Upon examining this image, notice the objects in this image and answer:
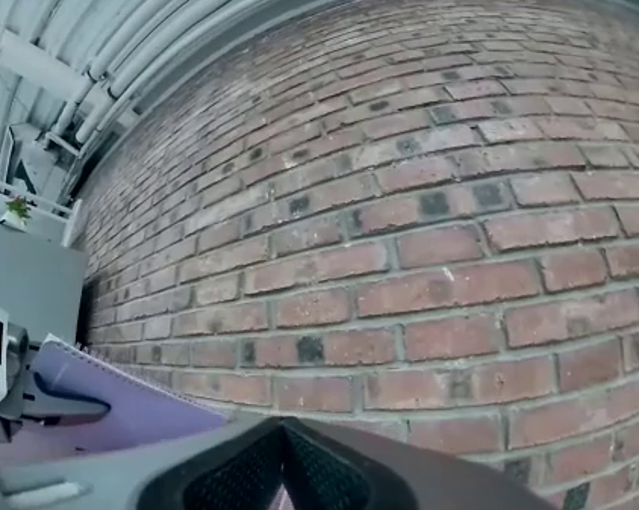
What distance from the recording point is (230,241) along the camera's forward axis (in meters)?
0.419

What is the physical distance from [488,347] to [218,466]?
0.973 feet

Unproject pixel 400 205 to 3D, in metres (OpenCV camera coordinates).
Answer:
(0.116, -0.073, 0.333)

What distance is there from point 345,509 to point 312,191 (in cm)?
39.6

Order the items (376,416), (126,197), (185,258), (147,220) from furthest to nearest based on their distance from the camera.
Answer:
(126,197)
(147,220)
(185,258)
(376,416)

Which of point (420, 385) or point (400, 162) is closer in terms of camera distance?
point (420, 385)

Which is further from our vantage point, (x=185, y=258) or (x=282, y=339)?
(x=185, y=258)

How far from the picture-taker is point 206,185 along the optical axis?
20.43 inches

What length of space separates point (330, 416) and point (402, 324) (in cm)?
15.0

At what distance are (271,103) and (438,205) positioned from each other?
1.594 feet

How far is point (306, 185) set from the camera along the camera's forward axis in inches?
15.90

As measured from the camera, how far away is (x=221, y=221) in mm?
452

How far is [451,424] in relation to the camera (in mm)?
206

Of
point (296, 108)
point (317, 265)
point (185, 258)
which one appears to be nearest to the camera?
point (317, 265)

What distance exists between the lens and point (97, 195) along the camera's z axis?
0.998m

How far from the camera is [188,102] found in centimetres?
82.9

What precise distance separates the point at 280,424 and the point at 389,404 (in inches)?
8.28

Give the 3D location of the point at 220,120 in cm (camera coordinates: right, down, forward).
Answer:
(-28.0, -41.9, 62.6)

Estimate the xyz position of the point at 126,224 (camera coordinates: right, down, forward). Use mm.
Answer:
(-672, -141, 653)

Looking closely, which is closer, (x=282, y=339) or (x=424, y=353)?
(x=424, y=353)

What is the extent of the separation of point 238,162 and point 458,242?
46.2 cm

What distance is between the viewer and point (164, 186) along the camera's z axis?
2.017 feet

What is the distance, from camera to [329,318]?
0.302 m
